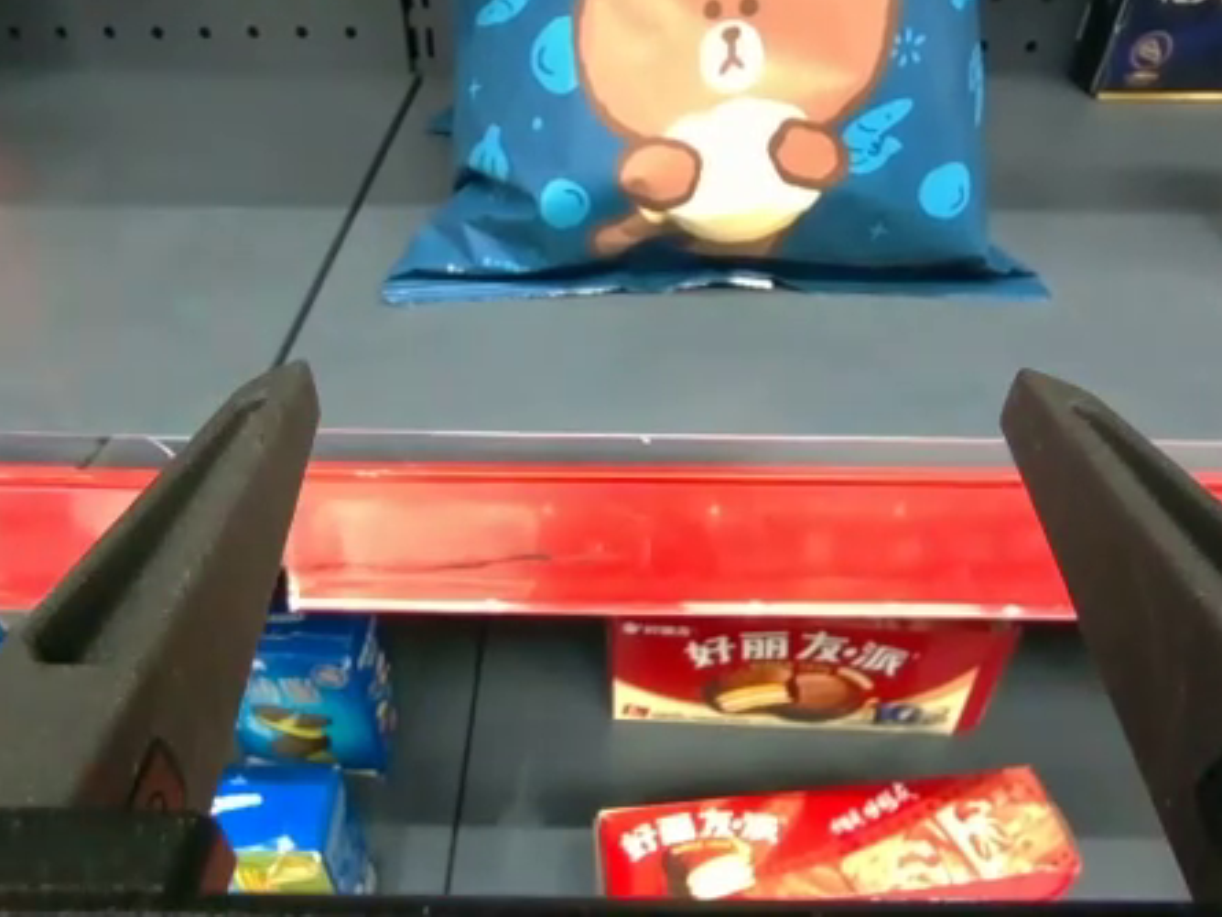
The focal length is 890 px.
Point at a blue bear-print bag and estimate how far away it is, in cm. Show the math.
Location: (720, 78)
Opposite edges: (455, 115), (985, 110)
Size in pixels = √((985 - 455)² + (115 - 110)²) = 530 px
Real size ≈ 16.0 cm
Distance from the camera = focal length · real size / size in pixels = 890 · 16.0 / 530 = 26.9 cm
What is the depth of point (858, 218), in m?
0.270
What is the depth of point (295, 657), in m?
0.521
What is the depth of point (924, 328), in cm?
27.9
